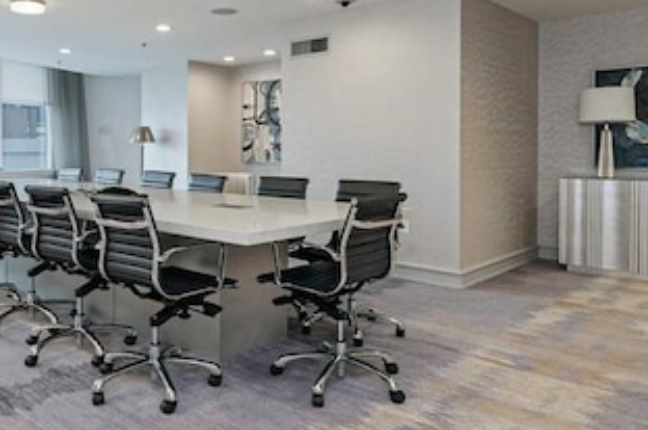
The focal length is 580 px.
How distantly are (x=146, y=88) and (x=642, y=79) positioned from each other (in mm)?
6902

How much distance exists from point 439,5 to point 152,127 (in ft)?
18.5

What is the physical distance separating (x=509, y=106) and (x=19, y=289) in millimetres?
4949

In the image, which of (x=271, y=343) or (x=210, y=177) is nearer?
(x=271, y=343)

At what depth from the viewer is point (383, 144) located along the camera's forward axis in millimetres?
5736

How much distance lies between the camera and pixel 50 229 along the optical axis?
3253 mm

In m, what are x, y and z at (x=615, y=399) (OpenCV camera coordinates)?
(1.39, 0.88, 3.27)

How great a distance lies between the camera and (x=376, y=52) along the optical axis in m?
5.66

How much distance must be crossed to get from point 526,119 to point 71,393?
5353 mm

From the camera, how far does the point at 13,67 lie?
8813 mm

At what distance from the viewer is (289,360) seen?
332cm

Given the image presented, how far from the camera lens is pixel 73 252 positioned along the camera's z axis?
3151 mm

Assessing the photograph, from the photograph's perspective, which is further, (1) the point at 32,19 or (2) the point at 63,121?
(2) the point at 63,121

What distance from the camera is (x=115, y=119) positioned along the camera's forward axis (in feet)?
33.5

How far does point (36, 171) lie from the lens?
30.8 feet

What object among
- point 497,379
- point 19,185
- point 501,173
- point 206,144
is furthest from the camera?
point 206,144

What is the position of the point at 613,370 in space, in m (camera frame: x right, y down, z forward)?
(1.55, 0.83, 3.67)

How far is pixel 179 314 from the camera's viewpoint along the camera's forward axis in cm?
306

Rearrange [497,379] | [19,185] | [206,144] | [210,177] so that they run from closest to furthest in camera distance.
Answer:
1. [497,379]
2. [19,185]
3. [210,177]
4. [206,144]

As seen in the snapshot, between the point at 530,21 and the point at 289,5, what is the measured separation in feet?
8.90

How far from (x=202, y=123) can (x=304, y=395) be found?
682cm

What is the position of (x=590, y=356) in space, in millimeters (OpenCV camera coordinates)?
(1527, 806, 3885)

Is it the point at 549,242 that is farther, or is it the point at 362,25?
the point at 549,242
